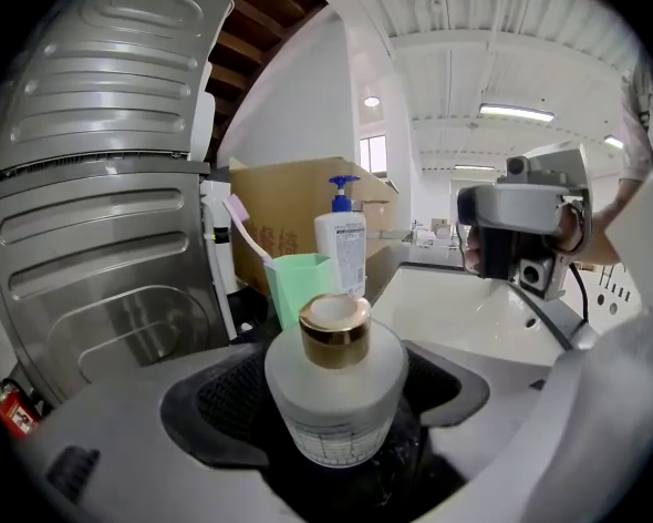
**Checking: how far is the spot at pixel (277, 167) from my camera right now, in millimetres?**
431

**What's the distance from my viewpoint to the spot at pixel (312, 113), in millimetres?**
934

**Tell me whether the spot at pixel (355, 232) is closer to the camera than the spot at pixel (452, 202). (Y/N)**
Y.

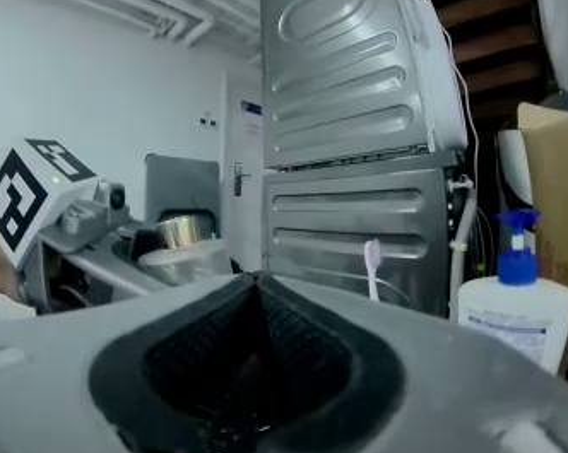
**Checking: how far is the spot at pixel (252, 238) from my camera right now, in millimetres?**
2712

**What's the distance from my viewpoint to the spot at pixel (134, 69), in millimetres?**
1637

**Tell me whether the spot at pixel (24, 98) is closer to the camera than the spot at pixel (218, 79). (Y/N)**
Y.

